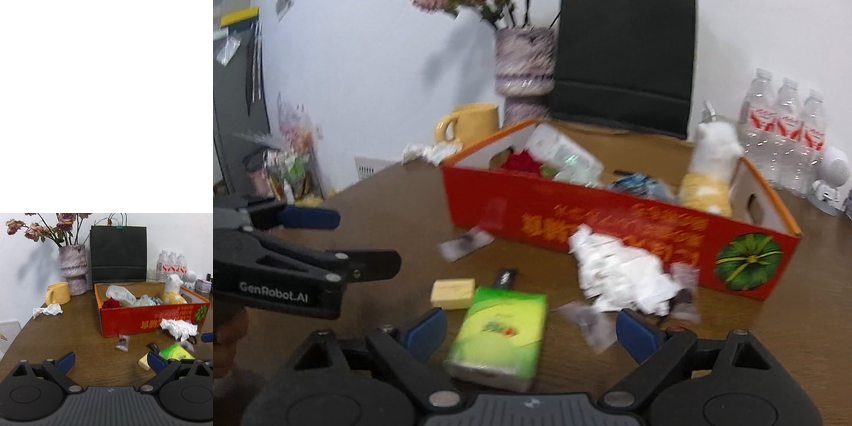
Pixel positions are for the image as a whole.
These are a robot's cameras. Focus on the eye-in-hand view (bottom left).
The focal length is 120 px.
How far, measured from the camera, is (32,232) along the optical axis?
29.8cm

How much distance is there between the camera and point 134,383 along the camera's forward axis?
0.169 m

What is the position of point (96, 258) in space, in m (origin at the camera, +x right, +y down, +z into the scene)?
(-0.047, -0.269, 0.497)

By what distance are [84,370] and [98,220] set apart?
0.680m

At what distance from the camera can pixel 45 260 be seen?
0.578 m

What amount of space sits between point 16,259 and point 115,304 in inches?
27.89

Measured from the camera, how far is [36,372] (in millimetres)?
81

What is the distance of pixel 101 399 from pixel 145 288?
1.565ft

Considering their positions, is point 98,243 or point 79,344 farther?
point 98,243

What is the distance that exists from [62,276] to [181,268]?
2.162ft

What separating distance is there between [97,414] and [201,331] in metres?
0.352

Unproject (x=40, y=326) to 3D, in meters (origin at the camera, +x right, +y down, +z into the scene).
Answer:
(-0.203, 0.021, 0.339)

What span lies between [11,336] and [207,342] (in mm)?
1173

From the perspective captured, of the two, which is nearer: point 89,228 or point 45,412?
point 45,412

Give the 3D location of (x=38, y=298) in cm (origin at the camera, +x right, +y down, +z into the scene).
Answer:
(-42.7, -13.4, 67.8)

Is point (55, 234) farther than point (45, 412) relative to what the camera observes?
Yes

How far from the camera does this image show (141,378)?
0.176m

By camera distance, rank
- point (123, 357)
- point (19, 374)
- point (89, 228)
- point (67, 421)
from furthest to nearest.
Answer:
1. point (89, 228)
2. point (123, 357)
3. point (19, 374)
4. point (67, 421)

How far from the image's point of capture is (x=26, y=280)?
61.4cm

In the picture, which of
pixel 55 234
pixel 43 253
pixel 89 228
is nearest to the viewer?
pixel 55 234

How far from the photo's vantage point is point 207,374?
6.0 centimetres

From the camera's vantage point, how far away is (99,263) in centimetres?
50.6

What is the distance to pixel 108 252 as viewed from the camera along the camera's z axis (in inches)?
19.23
